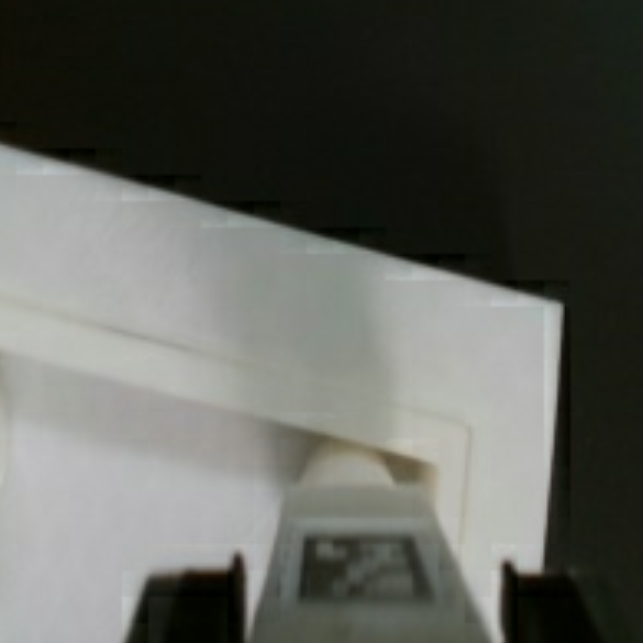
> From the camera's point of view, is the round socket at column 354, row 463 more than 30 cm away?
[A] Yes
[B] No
B
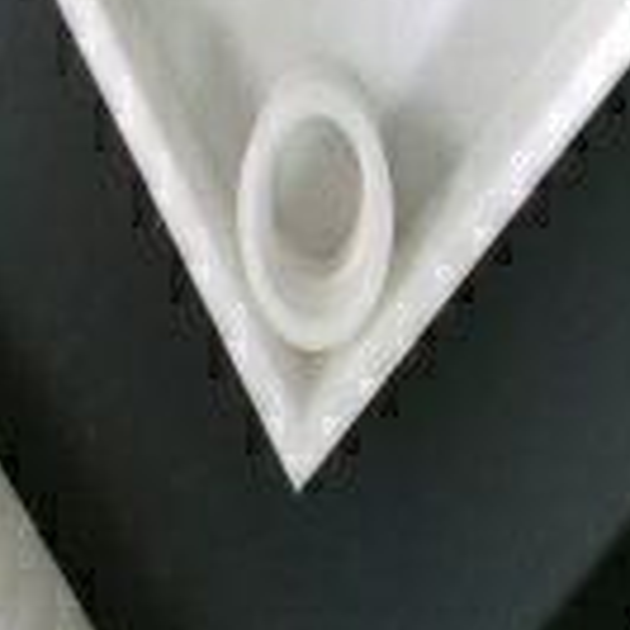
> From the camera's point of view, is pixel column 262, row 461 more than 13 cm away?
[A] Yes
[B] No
A
